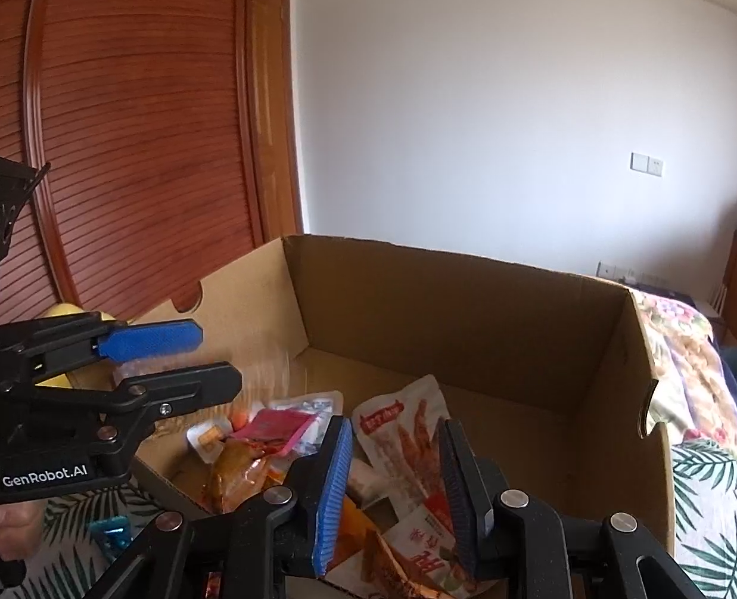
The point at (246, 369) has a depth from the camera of 31.0 cm.
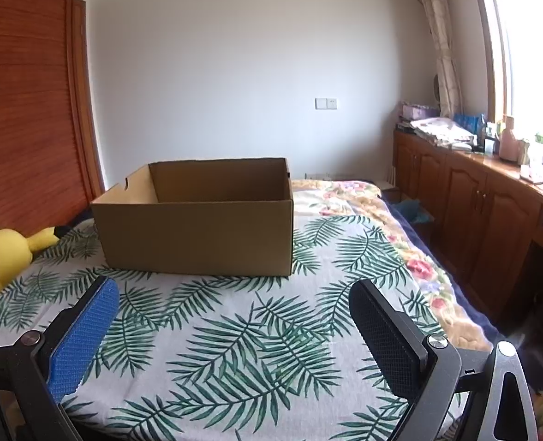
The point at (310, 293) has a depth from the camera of 38.4 cm.
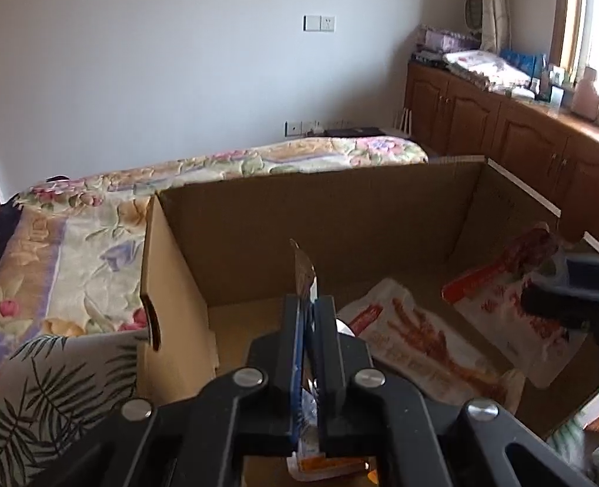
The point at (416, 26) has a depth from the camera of 177.8 cm.
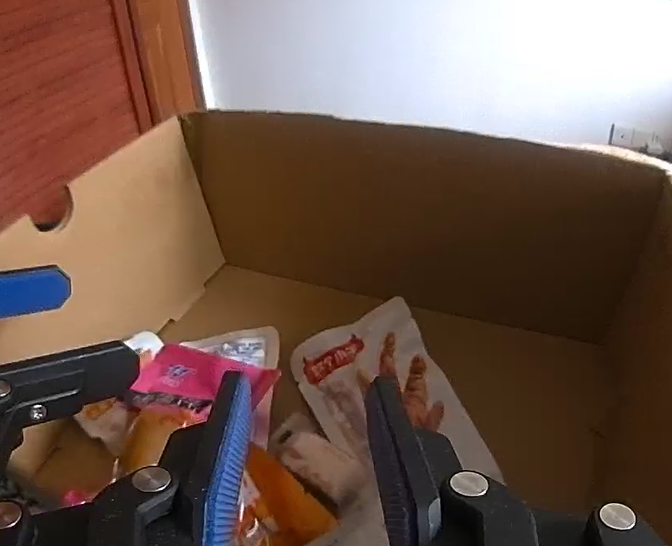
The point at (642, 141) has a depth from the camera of 162.4 cm.
